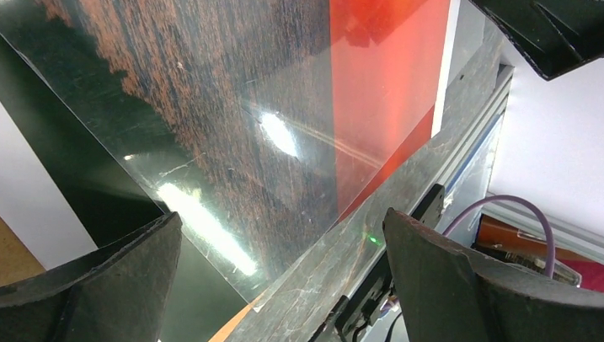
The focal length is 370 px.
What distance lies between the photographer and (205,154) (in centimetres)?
14.8

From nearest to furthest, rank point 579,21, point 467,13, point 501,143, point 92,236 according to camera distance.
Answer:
point 92,236
point 579,21
point 467,13
point 501,143

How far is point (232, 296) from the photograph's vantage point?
20.2 cm

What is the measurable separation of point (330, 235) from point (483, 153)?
14.22 inches

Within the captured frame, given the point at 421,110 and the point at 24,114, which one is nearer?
the point at 24,114

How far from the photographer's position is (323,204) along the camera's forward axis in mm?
237

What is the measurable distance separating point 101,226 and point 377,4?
0.172 metres

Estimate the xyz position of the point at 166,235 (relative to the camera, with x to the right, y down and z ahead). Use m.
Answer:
(-0.048, 0.023, 0.127)

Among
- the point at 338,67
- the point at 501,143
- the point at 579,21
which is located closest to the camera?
the point at 338,67

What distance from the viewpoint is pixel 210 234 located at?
0.168 m

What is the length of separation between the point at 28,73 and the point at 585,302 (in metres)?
0.127

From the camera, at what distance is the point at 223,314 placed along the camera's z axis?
202mm

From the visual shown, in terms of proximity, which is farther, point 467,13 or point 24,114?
point 467,13

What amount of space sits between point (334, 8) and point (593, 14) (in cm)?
16.2

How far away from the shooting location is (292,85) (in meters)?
0.171

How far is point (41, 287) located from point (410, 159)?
12.02 inches

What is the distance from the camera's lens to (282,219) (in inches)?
8.20

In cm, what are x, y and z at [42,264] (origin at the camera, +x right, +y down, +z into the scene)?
(-8.4, 3.0, 11.3)

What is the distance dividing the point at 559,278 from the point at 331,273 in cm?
60.6

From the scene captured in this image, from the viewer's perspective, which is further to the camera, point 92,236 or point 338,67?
point 338,67

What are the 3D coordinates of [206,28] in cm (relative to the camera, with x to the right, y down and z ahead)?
(-3.3, -5.0, 12.6)

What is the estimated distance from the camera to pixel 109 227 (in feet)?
0.416

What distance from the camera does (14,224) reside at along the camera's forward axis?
0.102 metres
